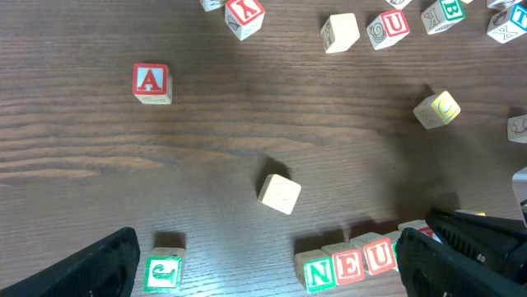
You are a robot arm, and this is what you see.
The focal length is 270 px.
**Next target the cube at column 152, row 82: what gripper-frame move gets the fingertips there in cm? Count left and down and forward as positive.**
(+10.3, -1.9, +17.7)

